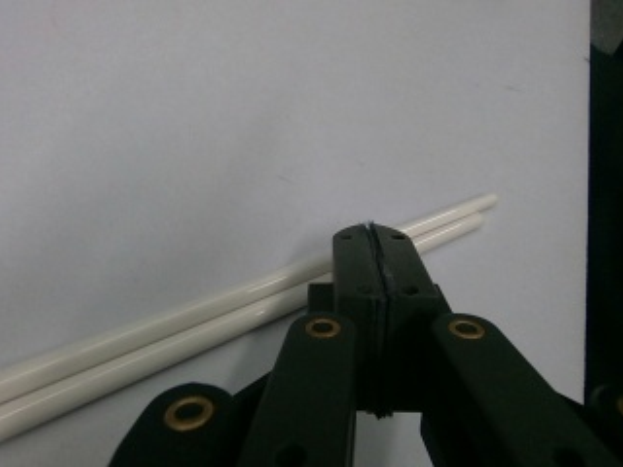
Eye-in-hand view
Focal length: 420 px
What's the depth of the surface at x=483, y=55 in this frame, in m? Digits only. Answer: 0.163
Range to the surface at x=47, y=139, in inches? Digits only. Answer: 4.8
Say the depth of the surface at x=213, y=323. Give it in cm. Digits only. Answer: 10.5
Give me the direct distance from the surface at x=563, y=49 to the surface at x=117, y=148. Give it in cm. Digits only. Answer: 17.7
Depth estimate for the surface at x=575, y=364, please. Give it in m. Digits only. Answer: 0.113
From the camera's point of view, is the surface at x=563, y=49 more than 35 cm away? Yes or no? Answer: No.
